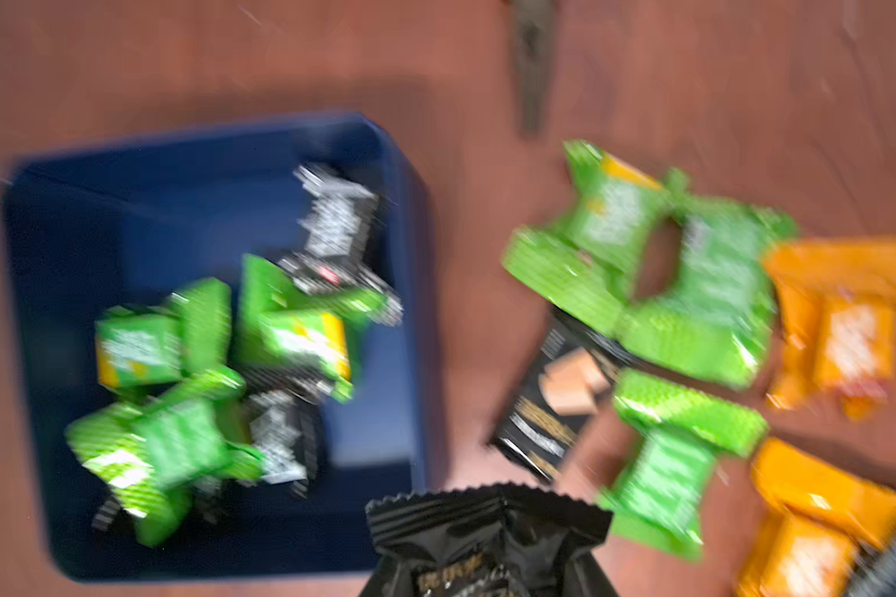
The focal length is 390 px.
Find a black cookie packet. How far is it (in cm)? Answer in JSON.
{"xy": [572, 372], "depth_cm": 20.2}
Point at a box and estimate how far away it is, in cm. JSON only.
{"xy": [127, 219], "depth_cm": 22.7}
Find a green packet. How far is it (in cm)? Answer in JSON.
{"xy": [699, 329], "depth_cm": 19.8}
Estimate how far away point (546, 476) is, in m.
0.202
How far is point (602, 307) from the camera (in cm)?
20.2
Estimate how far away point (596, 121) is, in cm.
20.7
